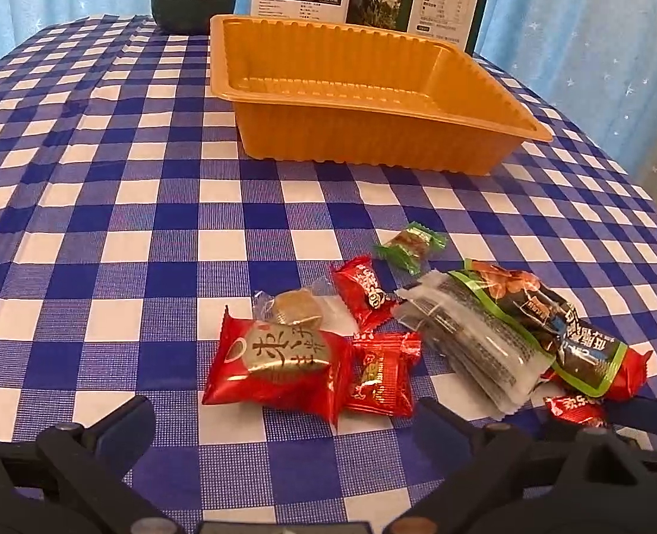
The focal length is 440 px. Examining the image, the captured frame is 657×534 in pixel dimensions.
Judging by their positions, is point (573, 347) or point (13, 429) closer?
point (13, 429)

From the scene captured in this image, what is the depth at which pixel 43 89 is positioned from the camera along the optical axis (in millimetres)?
372

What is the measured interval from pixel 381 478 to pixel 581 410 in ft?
0.38

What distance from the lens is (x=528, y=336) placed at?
22.3 cm

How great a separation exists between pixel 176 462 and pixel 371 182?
0.801 ft

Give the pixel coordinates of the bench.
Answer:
[59,252]

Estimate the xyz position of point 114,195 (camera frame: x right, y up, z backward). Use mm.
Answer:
(-142, 50, -272)

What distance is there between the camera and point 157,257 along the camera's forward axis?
23.9 centimetres

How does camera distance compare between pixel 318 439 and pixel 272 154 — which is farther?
pixel 272 154

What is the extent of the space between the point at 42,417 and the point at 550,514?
19.1cm

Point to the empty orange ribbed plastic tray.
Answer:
(373,97)

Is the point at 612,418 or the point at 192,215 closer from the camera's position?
the point at 612,418

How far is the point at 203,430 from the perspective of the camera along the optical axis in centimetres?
17.2

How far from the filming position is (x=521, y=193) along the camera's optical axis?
373mm

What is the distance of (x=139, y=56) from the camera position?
0.47 metres

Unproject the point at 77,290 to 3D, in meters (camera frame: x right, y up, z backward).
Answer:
(-0.134, -0.011, -0.210)

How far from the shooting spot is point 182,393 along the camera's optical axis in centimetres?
18.2

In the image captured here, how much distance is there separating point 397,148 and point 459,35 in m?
0.32

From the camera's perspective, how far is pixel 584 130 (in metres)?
0.91
